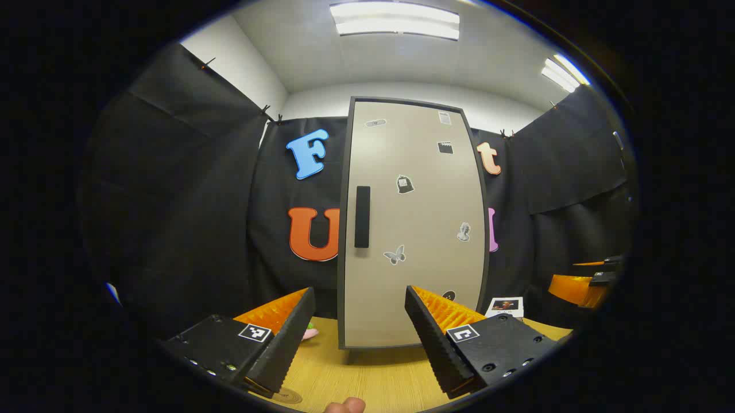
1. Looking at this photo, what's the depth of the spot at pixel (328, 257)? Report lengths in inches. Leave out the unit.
32.1
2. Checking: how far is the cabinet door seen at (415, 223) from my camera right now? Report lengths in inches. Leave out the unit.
15.7
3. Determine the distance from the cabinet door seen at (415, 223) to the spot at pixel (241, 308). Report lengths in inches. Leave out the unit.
39.3
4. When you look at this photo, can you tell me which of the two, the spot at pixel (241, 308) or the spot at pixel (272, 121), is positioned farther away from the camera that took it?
spot at pixel (272, 121)
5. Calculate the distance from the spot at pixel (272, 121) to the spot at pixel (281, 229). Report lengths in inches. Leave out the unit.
34.5
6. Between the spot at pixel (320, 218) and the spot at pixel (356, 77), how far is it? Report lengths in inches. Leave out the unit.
81.7
